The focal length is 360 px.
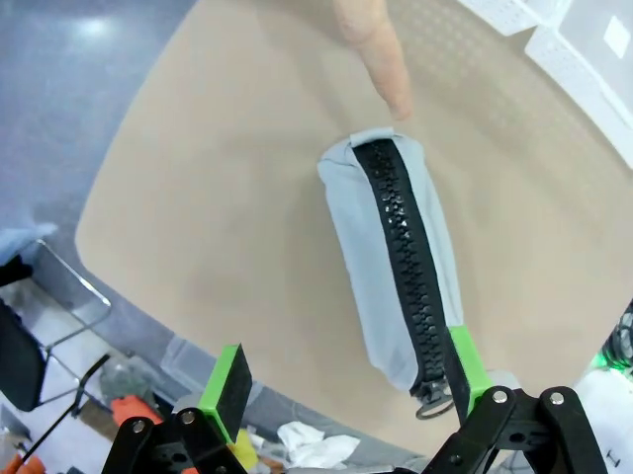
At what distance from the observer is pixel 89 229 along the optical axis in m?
0.32

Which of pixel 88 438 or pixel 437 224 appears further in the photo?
pixel 88 438

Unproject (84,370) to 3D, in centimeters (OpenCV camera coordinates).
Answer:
(-110.4, 60.6, 136.9)

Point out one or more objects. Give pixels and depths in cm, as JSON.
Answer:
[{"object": "pouch", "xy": [396, 262], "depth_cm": 22.9}]

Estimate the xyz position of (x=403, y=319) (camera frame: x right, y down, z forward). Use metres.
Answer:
(0.062, 0.056, 0.251)

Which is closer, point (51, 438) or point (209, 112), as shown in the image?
point (209, 112)

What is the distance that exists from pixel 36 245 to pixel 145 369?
759 millimetres

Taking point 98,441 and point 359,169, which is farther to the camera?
point 98,441

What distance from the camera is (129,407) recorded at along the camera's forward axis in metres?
1.21

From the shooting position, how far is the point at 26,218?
1.25 m

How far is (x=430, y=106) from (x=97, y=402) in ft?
5.53

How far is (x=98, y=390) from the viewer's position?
1.27 metres

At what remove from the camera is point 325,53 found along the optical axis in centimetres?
28.2

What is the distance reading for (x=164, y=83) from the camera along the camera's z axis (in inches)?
11.30

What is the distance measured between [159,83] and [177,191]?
0.342ft

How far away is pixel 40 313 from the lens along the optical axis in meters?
1.31

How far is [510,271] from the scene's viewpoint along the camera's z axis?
32.1cm

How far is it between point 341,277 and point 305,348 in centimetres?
8.0
